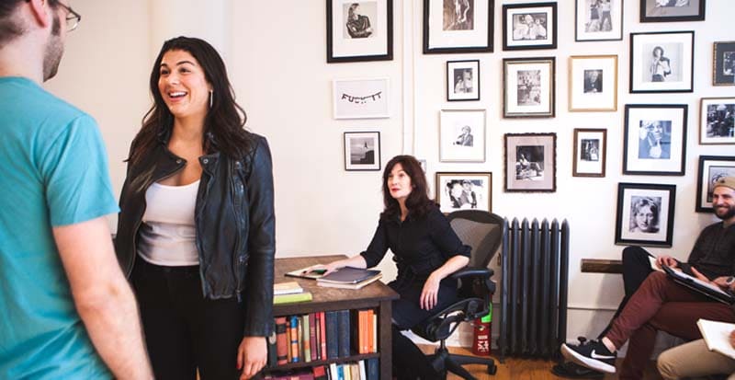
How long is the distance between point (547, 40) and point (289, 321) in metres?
2.38

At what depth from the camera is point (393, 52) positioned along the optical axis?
3.31 meters

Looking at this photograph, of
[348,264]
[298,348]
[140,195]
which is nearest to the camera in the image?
[140,195]

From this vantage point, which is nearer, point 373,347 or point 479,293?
point 373,347

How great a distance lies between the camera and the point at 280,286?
201 centimetres

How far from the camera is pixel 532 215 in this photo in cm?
327

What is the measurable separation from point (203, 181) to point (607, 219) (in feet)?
8.83

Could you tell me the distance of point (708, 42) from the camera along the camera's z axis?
3043 millimetres

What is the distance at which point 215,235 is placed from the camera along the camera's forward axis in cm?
133

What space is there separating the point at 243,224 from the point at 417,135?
212 cm

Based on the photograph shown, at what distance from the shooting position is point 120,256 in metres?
1.38

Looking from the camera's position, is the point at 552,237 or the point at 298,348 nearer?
the point at 298,348

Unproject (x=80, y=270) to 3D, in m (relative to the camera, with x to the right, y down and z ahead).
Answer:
(-0.40, 0.11, 0.71)

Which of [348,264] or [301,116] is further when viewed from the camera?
[301,116]

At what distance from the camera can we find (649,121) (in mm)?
3113

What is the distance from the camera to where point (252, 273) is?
1392 mm

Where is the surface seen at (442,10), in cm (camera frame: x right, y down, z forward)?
(48, -116, 327)

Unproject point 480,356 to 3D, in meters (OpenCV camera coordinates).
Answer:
(0.72, 1.05, 3.21)

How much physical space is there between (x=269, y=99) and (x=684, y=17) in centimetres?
264

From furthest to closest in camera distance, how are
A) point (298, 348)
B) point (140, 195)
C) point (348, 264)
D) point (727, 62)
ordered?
point (727, 62)
point (348, 264)
point (298, 348)
point (140, 195)

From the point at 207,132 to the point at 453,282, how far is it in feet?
4.95

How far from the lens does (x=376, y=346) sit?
2006 millimetres

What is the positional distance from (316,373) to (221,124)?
43.4 inches
